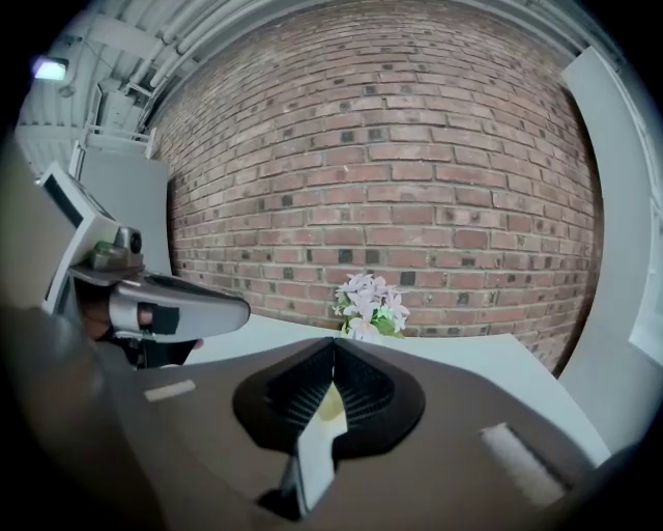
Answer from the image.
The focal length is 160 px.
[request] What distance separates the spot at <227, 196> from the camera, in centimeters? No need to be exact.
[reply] About 52 cm.
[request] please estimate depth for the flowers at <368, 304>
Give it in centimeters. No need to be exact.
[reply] Approximately 31 cm.
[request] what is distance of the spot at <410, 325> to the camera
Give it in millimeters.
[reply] About 423 mm.
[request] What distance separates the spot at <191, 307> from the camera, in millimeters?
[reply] Approximately 77 mm.
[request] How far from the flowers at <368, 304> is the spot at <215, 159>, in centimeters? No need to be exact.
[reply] Estimated: 81 cm.
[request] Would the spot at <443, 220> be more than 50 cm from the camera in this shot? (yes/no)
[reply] no
